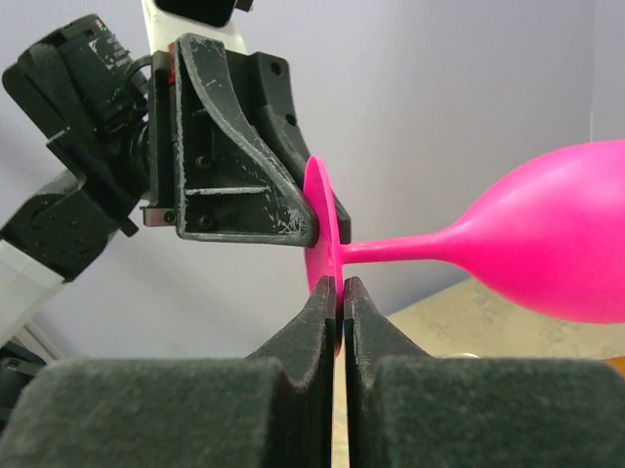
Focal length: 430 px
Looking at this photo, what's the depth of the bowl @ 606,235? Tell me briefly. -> Estimated at 13.7 cm.
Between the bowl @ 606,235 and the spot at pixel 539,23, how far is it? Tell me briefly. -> About 67.7 cm apart.
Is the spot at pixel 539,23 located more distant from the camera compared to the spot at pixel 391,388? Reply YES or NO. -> YES
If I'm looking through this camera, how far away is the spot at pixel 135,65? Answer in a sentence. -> I'd say 27.2 cm.
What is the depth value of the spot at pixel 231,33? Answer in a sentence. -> The spot at pixel 231,33 sits about 24.8 cm away.
